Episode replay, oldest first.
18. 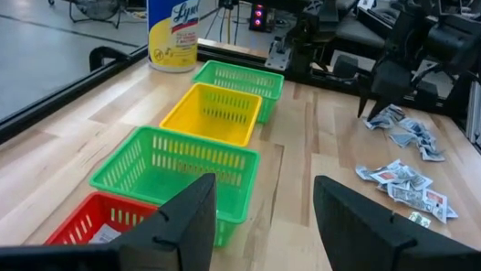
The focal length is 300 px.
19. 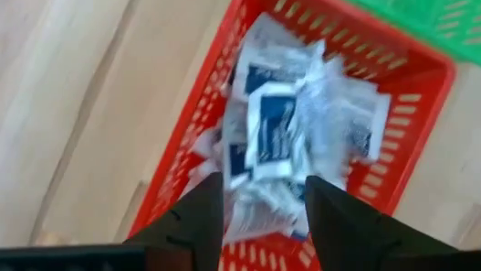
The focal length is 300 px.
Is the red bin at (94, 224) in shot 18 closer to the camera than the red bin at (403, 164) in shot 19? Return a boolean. False
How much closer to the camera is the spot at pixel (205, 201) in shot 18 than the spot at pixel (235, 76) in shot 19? 7.3 cm.
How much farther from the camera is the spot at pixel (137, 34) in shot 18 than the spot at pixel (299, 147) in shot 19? 342.5 cm.
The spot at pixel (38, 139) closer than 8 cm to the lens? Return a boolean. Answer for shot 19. False
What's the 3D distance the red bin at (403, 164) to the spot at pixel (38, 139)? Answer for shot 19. ~21.0 cm.
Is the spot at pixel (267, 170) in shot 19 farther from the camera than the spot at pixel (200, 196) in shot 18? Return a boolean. True
